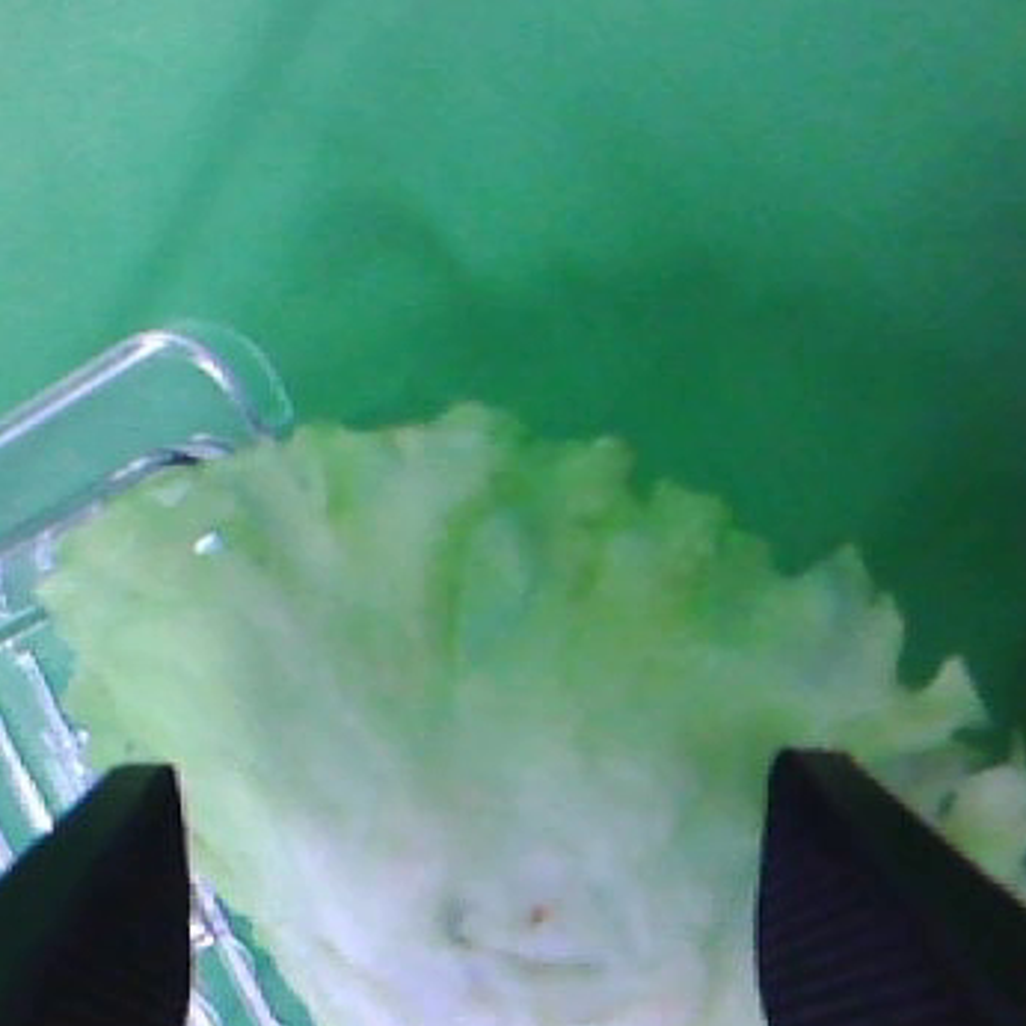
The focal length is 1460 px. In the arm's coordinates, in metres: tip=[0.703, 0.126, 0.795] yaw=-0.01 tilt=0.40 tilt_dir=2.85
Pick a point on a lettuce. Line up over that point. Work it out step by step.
Lettuce: pixel (532, 813)
Where the gripper would land: (505, 811)
Gap right in the picture ≈ 0.002 m
Gap up in the picture ≈ 0.000 m
Picture right, in the arm's axes = (cos(yaw), sin(yaw)) = (cos(-0.01), sin(-0.01)) = (1.000, -0.010)
Picture up, in the arm's axes = (-sin(yaw), cos(yaw)) = (0.010, 1.000)
Move = gap right × picture right + gap up × picture up = 0.002 × (1.000, -0.010) + 0.000 × (0.010, 1.000) = (0.002, 0.000) m
Goal = tip + move = (0.703, 0.126) + (0.002, 0.000) = (0.705, 0.126) m
Length of the move = √(0.002² + 0.000²) = 0.002 m
Lined up already (within 0.02 m)? 0.002 < 0.02, so yes
